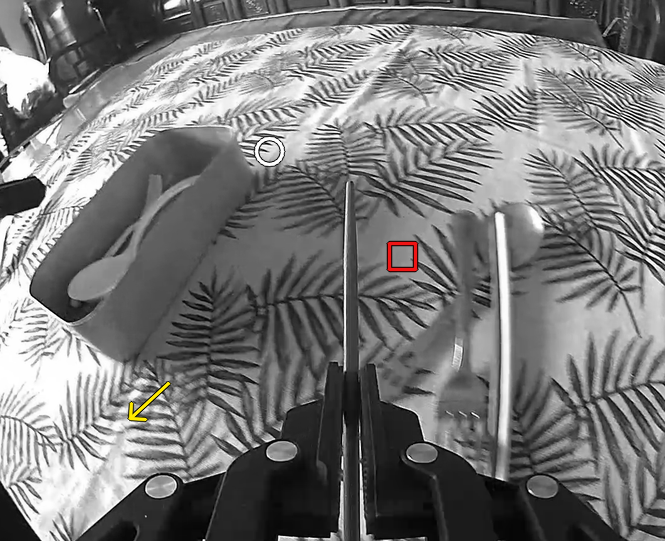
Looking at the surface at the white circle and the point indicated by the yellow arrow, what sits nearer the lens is the point indicated by the yellow arrow.
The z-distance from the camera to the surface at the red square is 10 inches.
